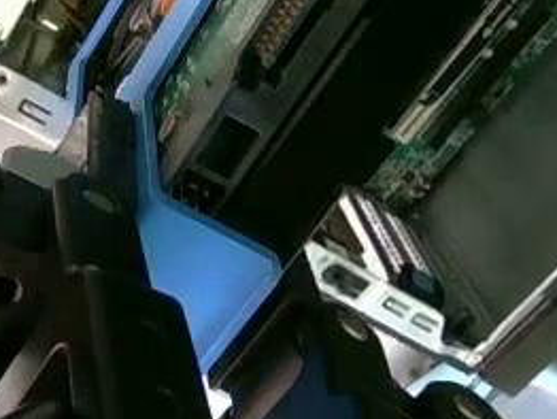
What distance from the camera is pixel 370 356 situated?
0.125 metres

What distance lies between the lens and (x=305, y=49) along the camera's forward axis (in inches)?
5.18

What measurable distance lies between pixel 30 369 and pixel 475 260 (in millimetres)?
352

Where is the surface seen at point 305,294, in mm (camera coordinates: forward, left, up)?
(135, -4, -13)

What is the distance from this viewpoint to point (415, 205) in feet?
1.682

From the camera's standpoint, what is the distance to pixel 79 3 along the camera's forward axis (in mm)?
397

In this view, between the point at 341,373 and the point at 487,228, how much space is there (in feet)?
1.087

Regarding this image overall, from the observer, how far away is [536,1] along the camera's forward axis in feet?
1.529

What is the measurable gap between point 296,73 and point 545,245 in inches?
10.72

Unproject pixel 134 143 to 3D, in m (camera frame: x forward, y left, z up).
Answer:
(0.145, 0.025, 0.011)

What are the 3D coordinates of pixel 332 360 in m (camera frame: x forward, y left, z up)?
(0.118, -0.007, -0.021)

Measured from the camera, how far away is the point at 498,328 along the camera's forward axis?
14.62 inches

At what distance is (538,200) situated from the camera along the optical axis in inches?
16.12

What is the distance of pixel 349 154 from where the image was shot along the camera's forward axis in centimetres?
13.9

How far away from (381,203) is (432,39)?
0.377 meters

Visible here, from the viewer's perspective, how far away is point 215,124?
13.5 centimetres
